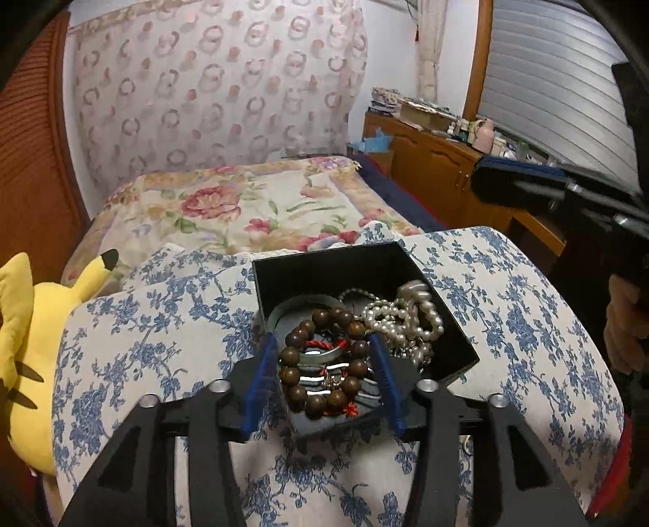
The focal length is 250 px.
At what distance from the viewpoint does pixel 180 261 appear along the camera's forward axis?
53.6 cm

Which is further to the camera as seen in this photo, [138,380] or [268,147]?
[268,147]

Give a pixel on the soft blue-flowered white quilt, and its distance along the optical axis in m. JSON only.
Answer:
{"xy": [162, 332], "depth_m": 0.188}

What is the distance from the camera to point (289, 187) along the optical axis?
3.387ft

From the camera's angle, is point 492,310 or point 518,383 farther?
point 492,310

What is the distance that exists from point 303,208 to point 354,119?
151.7 centimetres

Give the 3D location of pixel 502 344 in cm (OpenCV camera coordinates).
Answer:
(19.2, 7.4, 21.1)

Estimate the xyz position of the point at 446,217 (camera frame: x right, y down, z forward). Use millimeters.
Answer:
(788, -379, 1439)

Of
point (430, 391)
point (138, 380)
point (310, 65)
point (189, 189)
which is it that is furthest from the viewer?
point (310, 65)

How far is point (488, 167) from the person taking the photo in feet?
0.28

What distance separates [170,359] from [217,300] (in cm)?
7.3

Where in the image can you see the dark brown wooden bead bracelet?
[324, 360]

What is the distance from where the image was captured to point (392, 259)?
22.0cm

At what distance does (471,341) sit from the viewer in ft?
0.70

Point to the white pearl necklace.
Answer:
[405,316]

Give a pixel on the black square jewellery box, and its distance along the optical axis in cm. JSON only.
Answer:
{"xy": [454, 345], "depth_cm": 16.0}

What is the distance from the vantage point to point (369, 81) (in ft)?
5.42

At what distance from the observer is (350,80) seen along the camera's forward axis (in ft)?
5.12

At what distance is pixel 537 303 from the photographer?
10.25 inches

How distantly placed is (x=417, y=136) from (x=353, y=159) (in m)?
0.57

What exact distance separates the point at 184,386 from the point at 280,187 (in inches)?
39.20
